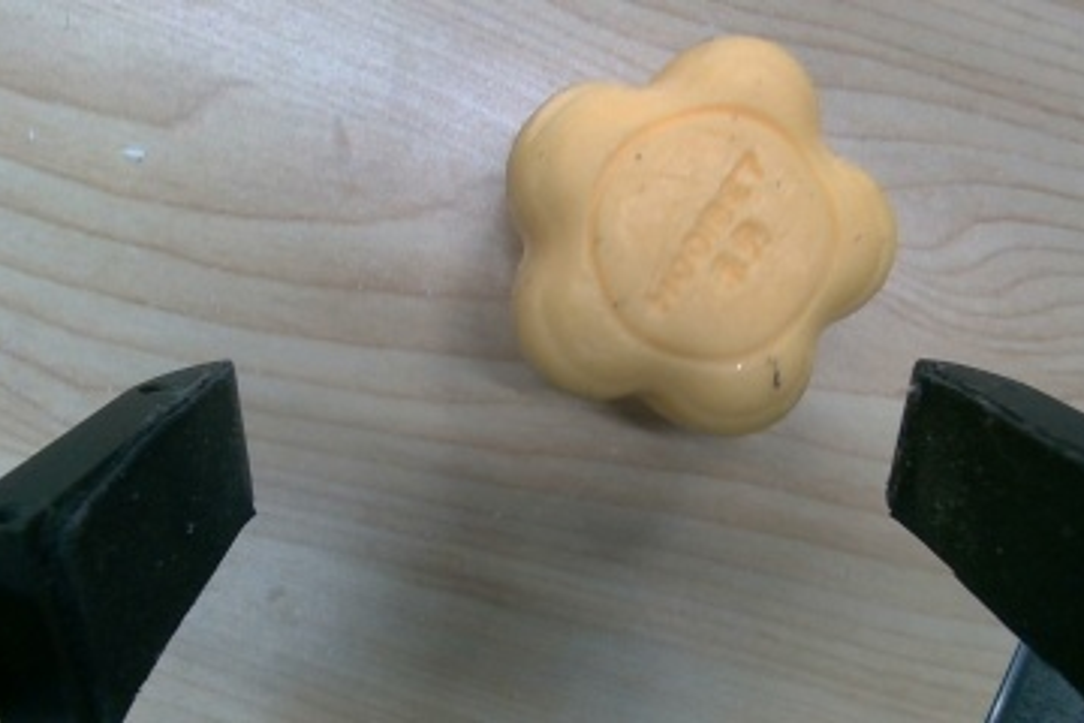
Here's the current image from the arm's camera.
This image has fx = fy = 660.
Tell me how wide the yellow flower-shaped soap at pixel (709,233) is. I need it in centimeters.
Approximately 5.9 cm
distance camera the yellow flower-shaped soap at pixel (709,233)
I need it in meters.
Approximately 0.095 m
